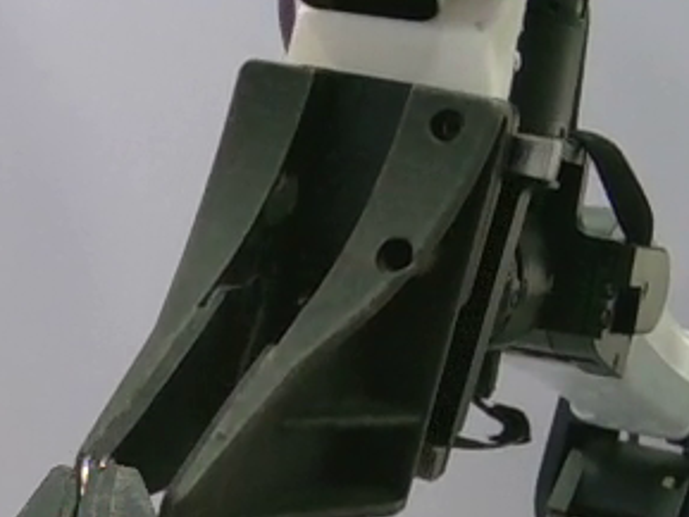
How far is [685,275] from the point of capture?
2.699ft

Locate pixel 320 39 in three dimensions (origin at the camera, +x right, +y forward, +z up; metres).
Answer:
(-0.008, 0.279, 0.057)

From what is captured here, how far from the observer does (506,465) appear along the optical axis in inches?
31.83

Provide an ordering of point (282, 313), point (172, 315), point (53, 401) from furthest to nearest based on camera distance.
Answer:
point (53, 401), point (282, 313), point (172, 315)

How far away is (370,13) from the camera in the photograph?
276 millimetres

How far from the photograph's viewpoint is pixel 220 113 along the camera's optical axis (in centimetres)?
80.7

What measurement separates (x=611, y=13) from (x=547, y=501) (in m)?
0.39

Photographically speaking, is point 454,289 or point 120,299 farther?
point 120,299

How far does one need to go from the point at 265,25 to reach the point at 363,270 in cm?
61.0

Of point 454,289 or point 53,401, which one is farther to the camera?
point 53,401

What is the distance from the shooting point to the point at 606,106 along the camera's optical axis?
821 millimetres

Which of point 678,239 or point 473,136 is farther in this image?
point 678,239

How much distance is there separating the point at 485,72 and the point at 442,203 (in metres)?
0.05

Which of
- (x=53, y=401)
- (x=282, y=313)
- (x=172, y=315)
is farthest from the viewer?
(x=53, y=401)

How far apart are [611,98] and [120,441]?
0.68m

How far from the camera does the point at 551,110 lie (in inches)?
13.13

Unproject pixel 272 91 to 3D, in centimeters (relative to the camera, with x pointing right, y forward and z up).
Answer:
(-1.8, 26.0, 4.1)

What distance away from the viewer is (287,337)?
221 mm

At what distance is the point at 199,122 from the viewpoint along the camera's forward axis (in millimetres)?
806

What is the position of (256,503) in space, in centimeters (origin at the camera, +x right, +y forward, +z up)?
(-1.9, 21.6, -5.2)

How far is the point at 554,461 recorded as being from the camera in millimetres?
605

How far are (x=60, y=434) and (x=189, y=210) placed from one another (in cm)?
20.6

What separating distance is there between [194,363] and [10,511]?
0.64 meters
